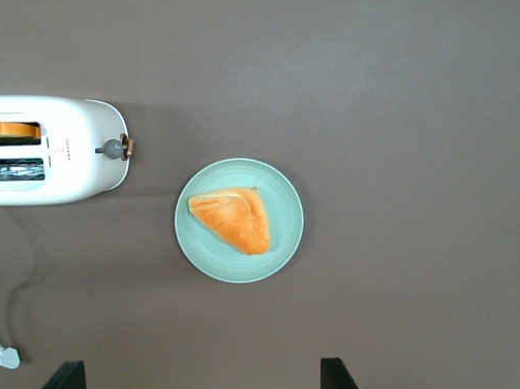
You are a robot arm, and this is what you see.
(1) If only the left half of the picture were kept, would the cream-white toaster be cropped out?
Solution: No.
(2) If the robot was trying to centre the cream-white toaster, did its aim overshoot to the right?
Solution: Yes.
